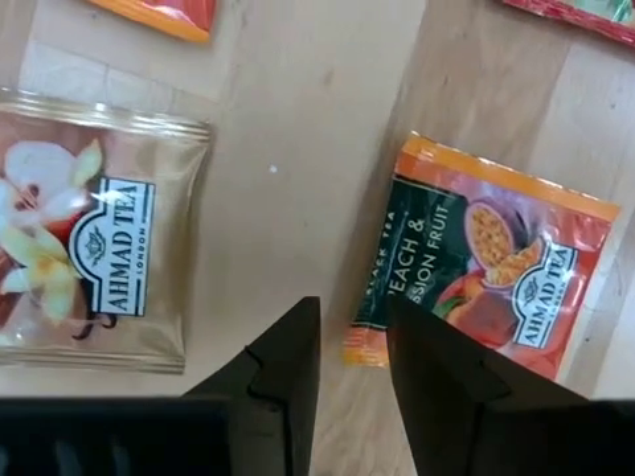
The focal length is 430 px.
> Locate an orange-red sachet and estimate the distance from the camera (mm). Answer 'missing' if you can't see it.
(488, 270), 128 millimetres
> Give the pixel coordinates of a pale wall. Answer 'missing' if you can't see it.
missing
